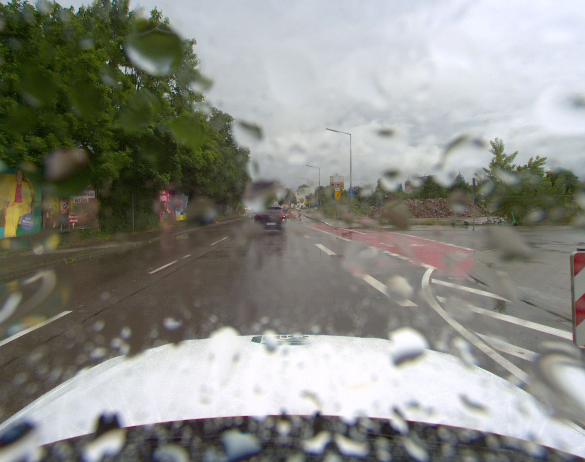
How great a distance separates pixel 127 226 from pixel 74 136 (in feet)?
22.6

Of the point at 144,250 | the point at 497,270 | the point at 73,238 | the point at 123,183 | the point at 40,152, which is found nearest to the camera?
the point at 497,270

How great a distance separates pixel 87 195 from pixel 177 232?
6073mm

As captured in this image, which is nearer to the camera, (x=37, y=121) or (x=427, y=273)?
(x=427, y=273)

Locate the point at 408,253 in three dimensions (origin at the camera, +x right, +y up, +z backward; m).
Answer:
(3.47, -0.65, -10.86)

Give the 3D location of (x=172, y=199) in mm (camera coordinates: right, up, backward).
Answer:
(-9734, 2553, -27695)

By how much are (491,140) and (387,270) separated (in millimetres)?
24024

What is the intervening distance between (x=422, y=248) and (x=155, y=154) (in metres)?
12.8

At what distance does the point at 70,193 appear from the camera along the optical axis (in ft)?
47.4

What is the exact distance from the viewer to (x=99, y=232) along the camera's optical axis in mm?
16604

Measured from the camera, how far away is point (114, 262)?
17982mm

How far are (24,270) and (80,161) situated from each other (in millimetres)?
5287

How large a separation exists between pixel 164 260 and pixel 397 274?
6374mm

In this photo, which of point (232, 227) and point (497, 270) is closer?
point (497, 270)

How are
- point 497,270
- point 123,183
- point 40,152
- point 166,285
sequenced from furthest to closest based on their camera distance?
point 123,183 > point 40,152 > point 166,285 > point 497,270

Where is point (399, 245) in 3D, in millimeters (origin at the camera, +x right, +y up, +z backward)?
(3771, -483, -12691)

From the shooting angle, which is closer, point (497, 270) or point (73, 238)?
point (497, 270)

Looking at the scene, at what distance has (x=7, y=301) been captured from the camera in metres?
11.2

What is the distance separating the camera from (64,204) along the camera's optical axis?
14.1m

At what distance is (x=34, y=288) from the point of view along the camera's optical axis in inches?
483

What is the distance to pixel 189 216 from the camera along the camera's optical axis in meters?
32.2

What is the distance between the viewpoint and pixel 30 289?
40.2 ft

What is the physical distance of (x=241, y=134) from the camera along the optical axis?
48169 millimetres
